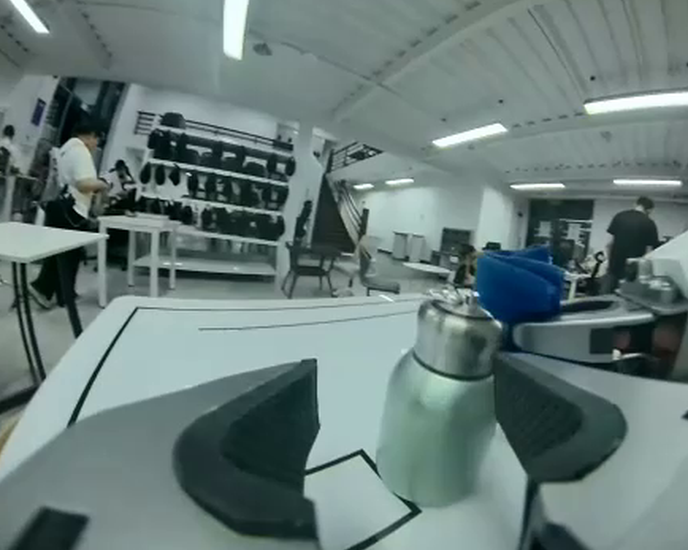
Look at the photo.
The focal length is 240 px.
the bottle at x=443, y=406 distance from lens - 0.11 meters
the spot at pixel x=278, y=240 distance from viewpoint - 3.43 meters
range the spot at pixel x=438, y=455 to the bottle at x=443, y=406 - 0.03 meters
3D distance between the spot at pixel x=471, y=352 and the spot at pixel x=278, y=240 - 3.51 meters
